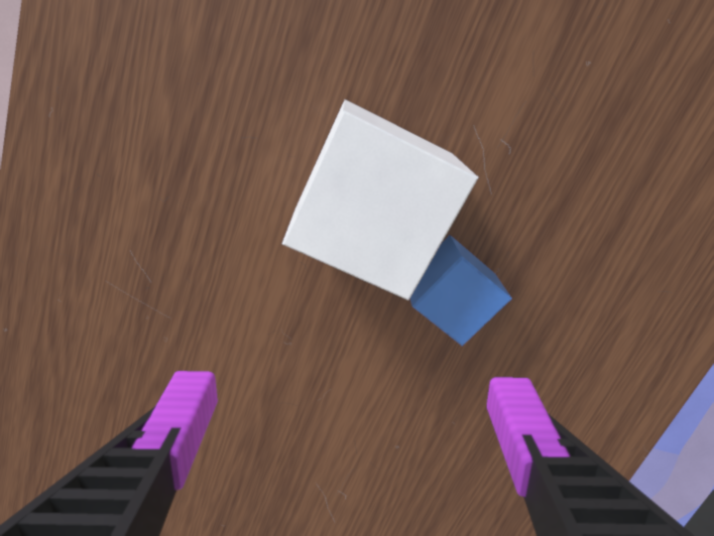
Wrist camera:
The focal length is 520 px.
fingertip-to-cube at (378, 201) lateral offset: Right: 9 mm
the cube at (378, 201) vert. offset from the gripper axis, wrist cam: Up: 24 mm
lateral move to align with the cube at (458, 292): Right: 49 mm
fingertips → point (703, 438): 299 mm
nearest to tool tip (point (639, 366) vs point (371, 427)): Point (371, 427)
